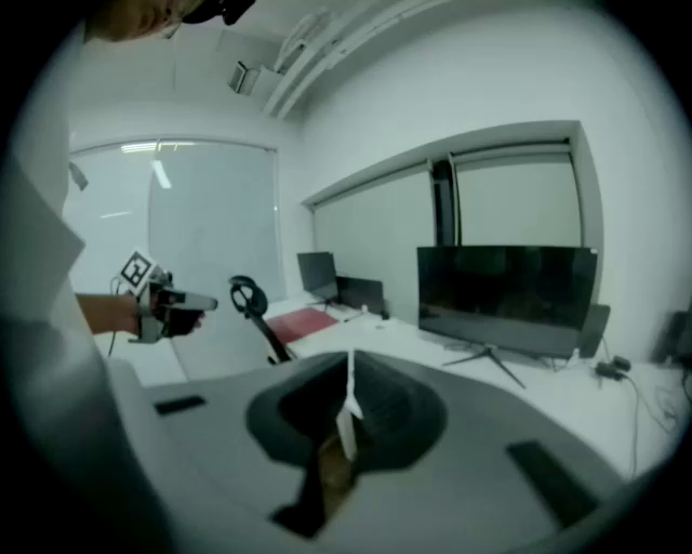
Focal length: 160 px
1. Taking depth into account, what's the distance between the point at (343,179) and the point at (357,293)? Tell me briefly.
Somewhere around 89 centimetres.
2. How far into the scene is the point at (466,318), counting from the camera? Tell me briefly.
Approximately 51 centimetres.
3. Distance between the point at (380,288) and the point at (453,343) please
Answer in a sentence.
I get 52 centimetres.
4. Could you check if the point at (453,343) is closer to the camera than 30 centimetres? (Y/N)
N
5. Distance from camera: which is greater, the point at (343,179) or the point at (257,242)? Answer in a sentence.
I think the point at (257,242).
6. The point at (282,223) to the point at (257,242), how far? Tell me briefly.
Straight line: 33 centimetres.
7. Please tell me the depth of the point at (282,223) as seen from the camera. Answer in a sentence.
I'd say 159 centimetres.
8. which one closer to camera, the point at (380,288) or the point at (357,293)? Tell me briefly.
Looks like the point at (380,288).
